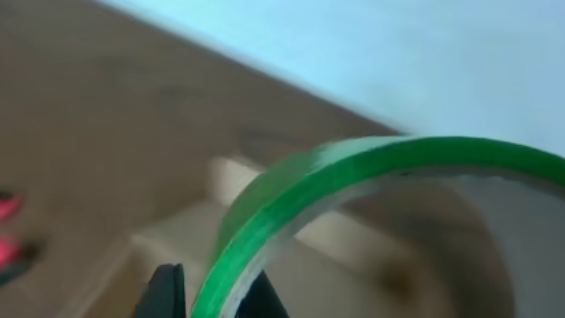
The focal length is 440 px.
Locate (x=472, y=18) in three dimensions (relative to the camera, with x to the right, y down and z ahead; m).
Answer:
(0.162, -0.122, 0.400)

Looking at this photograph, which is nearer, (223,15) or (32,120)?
(32,120)

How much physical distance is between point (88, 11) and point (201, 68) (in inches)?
7.36

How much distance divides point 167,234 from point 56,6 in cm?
37.6

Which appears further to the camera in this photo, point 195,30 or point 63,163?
point 195,30

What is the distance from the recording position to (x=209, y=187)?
43.4cm

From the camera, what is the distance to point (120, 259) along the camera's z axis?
27.6 cm

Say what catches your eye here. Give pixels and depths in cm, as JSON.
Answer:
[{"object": "green tape roll", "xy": [427, 149], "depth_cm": 7.4}]

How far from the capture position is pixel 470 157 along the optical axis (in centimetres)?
7.4

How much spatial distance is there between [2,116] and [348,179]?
484 millimetres

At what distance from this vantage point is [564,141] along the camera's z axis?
1.468 feet

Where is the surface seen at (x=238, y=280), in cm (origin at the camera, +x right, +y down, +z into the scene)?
(-0.7, 2.0, 7.3)

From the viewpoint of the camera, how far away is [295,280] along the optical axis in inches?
14.14

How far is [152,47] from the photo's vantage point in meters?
0.536

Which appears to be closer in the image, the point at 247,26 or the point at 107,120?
the point at 107,120

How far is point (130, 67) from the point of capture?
1.672 ft

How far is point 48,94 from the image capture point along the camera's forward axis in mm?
466

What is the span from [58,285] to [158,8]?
365 mm
